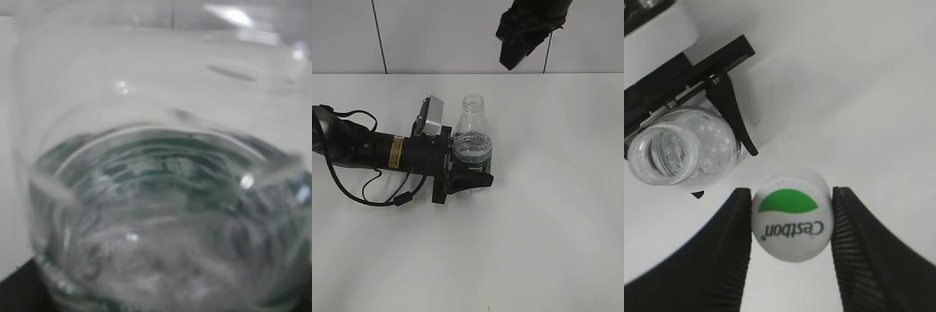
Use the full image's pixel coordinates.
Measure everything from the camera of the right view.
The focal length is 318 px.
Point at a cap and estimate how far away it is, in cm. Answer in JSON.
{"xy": [791, 218], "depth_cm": 10.4}
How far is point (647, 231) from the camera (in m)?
0.319
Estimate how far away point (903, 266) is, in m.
0.071
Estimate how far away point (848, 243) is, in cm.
9.2
